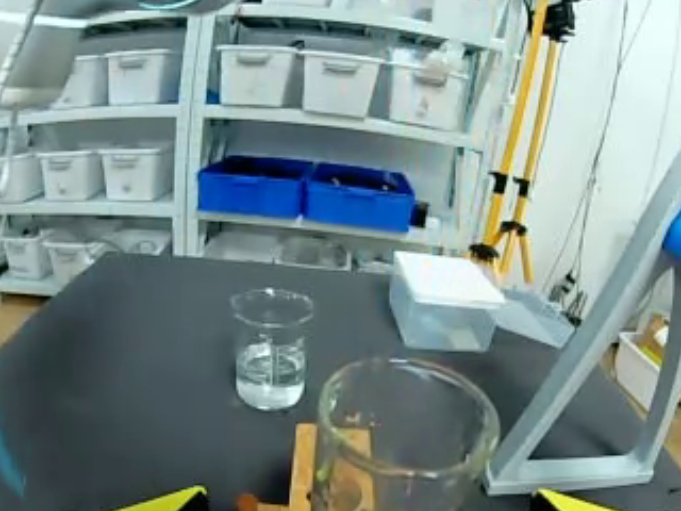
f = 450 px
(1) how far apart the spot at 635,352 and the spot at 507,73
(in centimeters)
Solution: ~140.8 cm
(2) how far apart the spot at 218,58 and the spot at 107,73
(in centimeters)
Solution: ~51.2 cm
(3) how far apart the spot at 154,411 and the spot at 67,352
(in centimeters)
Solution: ~14.2 cm
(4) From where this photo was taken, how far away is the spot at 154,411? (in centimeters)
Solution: ~32.6 cm
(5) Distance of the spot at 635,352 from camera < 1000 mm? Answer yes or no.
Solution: no
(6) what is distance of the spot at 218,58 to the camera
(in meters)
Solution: ~1.703 m
